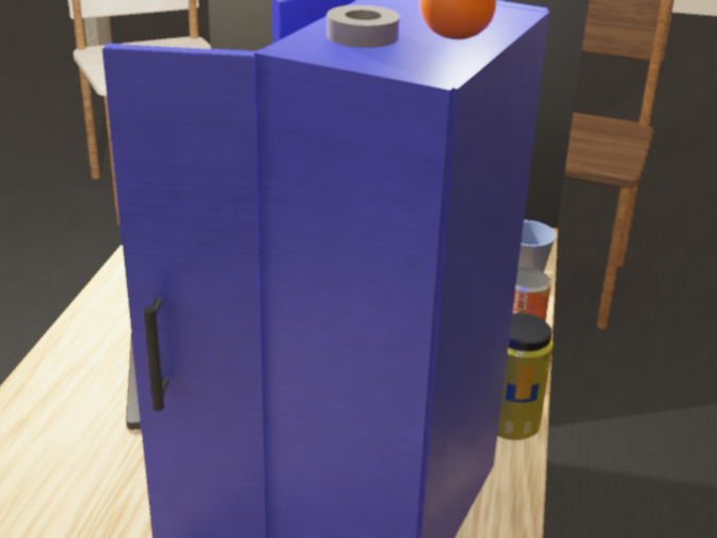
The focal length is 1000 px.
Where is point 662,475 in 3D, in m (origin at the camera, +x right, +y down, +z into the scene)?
(0.685, 0.466, 2.238)

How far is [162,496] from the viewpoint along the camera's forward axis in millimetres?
1044

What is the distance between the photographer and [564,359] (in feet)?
8.62

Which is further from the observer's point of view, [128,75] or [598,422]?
[598,422]

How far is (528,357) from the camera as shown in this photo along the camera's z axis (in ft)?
3.94

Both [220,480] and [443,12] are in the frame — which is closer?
[443,12]

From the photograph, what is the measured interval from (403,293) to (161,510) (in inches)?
15.58

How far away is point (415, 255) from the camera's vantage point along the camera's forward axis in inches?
32.57

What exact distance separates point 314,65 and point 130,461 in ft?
2.07

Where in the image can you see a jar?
(525, 377)

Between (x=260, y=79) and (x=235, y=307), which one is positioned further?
(x=235, y=307)

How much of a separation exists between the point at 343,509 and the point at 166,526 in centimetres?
20.1

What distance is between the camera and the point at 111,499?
3.817 ft

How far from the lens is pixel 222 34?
6.676 ft

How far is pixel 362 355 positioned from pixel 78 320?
0.72 m

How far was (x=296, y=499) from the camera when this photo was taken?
1.02 m

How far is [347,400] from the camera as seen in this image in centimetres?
93.3

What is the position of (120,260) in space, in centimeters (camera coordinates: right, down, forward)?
(-39.0, -1.3, 164.4)
